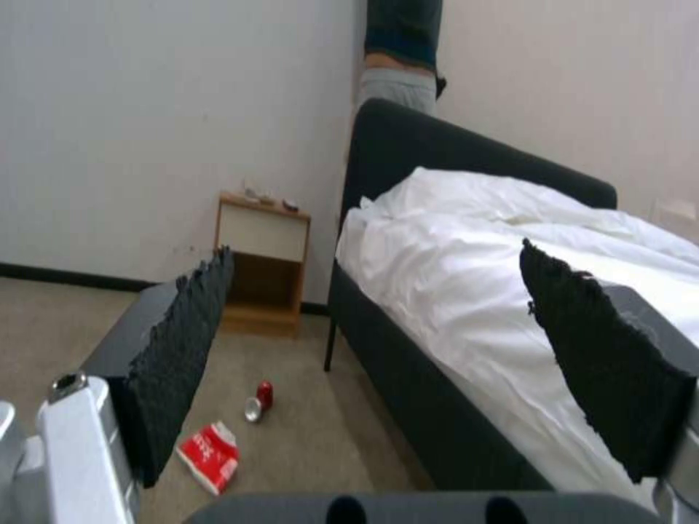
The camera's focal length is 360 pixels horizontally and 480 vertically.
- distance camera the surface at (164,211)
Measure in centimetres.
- roughly 162.2 cm
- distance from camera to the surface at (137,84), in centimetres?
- roughly 150.8 cm
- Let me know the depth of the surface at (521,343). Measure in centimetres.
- roughly 50.2 cm
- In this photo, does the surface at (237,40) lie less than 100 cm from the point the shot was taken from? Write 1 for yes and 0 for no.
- 0
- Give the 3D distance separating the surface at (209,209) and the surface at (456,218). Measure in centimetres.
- roughly 121.9 cm
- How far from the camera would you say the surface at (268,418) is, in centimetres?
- roughly 108.6 cm
